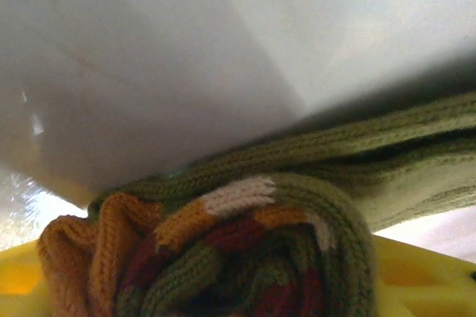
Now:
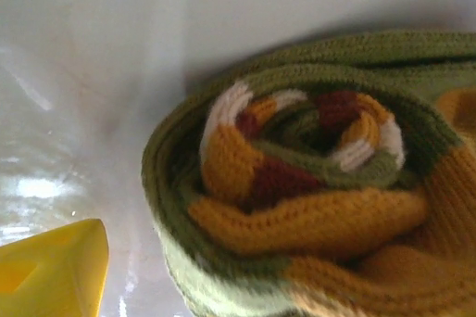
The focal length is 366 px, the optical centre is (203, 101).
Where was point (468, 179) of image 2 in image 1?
moved
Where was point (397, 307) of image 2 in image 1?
on the gripper
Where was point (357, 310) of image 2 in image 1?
on the gripper
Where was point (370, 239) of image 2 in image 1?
on the gripper
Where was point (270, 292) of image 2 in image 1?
out of view
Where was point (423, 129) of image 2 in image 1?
moved
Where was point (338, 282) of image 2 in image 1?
on the gripper
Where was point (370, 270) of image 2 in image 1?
on the gripper
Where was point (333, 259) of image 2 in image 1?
on the gripper
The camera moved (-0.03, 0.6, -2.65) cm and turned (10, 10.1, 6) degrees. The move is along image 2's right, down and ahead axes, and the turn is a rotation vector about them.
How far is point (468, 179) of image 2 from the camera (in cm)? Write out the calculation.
Match in image 1: it moved, so can't triangulate
Estimated depth ≈ 7.0 cm
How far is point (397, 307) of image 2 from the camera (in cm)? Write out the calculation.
Match in image 1: it moves with the camera, so can't triangulate
Estimated depth ≈ 5.5 cm
